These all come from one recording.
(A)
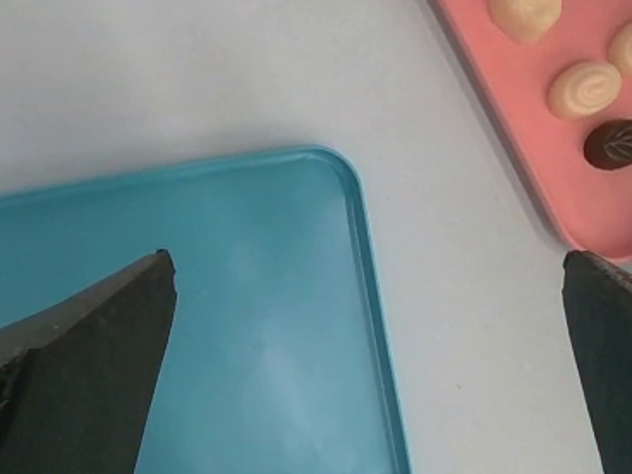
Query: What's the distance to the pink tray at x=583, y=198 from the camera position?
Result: approx. 32.5 cm
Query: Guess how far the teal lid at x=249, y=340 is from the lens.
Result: approx. 30.2 cm
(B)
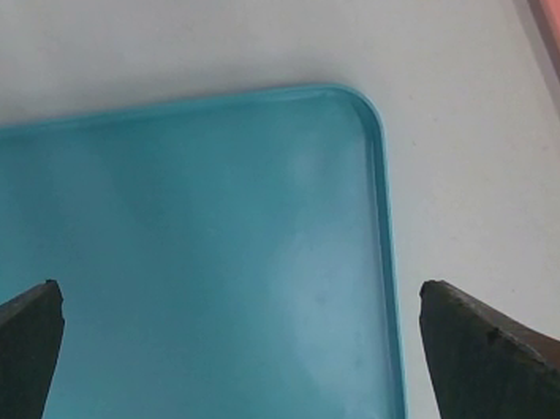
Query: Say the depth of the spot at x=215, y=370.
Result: approx. 28.3 cm
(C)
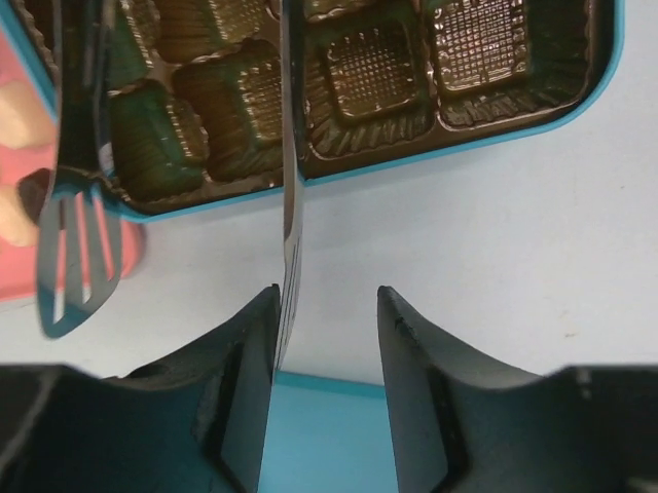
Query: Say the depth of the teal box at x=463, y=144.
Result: approx. 12.2 cm
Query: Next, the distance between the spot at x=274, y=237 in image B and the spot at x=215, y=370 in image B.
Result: approx. 6.9 cm
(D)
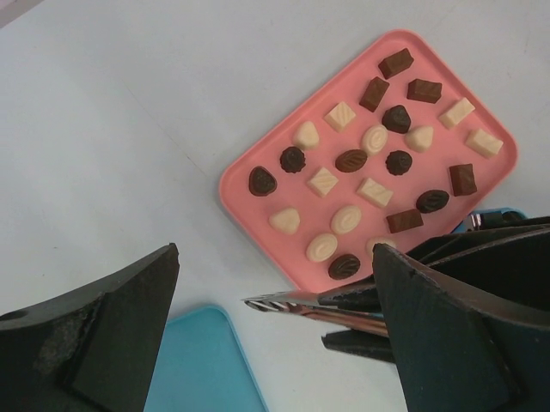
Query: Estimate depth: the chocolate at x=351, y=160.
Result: approx. 37.4 cm
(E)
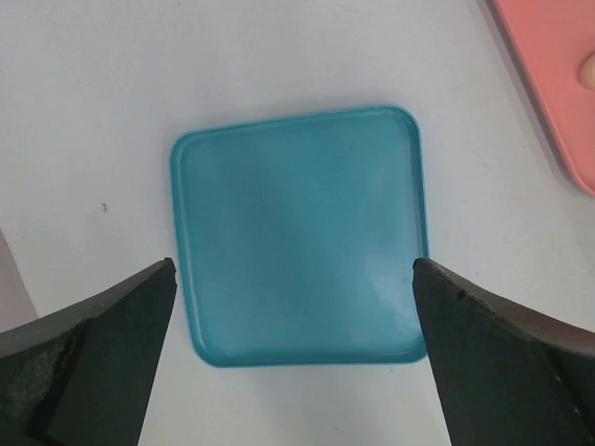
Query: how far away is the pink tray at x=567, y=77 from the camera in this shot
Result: approx. 26.4 cm
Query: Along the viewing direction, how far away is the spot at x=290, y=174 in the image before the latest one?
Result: approx. 38.1 cm
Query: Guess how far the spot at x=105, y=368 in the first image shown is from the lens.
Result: approx. 11.9 cm
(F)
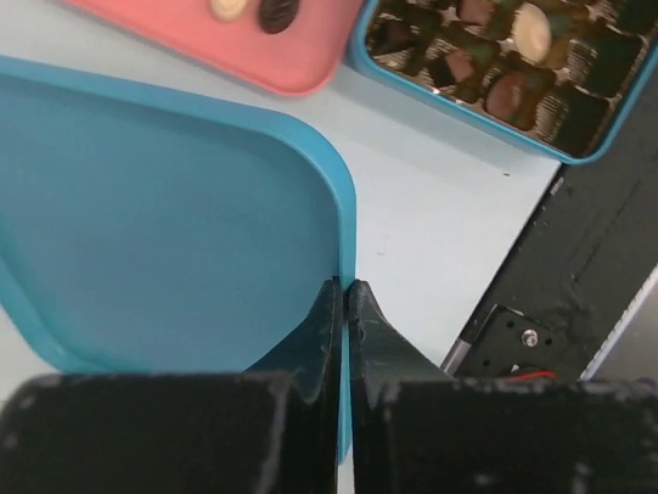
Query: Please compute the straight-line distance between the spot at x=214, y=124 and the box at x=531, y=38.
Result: approx. 28.3 cm
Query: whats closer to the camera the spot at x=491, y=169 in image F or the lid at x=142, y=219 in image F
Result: the lid at x=142, y=219 in image F
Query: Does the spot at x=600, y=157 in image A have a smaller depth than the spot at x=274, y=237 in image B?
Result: no
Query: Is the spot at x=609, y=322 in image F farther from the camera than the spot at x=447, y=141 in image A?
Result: yes
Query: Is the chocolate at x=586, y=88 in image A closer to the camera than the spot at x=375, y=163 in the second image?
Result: no
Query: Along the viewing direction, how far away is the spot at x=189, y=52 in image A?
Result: approx. 29.5 cm
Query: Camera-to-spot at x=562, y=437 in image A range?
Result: approx. 33.1 cm
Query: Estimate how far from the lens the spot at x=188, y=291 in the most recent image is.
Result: approx. 17.0 cm
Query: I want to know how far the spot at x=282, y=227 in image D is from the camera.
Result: approx. 37.0 cm
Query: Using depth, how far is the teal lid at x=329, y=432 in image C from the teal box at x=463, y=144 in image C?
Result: approx. 22.5 cm
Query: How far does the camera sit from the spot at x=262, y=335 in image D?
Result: approx. 36.7 cm
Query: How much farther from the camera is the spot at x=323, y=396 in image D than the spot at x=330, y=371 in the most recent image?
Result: 28.1 cm
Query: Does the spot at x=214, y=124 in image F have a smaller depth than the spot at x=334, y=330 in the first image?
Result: yes
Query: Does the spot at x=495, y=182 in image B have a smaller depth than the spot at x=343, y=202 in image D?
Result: yes
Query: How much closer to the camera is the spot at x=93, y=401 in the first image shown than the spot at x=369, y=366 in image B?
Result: 16.9 cm
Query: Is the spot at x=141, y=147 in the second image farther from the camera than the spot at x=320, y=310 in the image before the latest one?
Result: no
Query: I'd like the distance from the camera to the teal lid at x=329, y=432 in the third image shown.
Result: approx. 27.7 cm
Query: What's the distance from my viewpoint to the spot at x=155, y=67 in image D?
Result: approx. 38.4 cm
